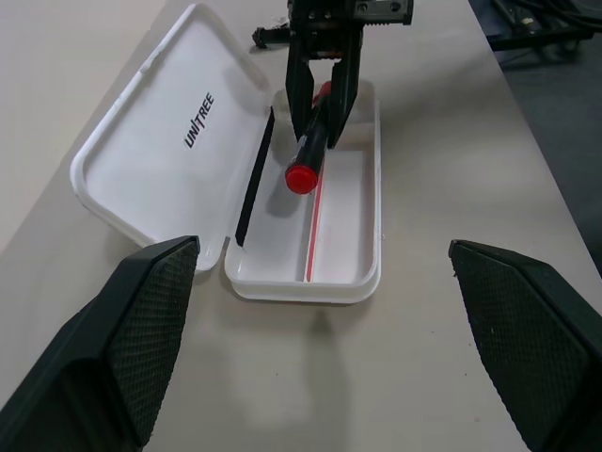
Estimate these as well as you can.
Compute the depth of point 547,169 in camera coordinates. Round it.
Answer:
10 inches
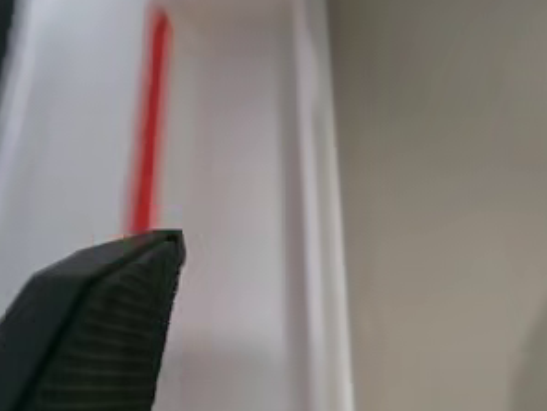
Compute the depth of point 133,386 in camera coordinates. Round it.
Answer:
3 inches
